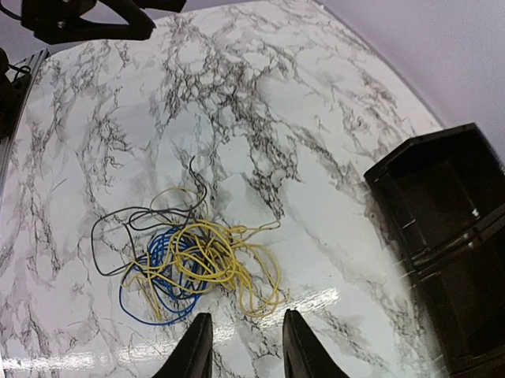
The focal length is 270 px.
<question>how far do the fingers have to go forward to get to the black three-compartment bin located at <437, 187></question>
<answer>approximately 211mm</answer>
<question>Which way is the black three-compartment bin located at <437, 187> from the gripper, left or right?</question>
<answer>right</answer>
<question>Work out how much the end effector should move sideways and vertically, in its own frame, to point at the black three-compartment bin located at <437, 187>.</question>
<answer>right by 258mm, down by 46mm</answer>
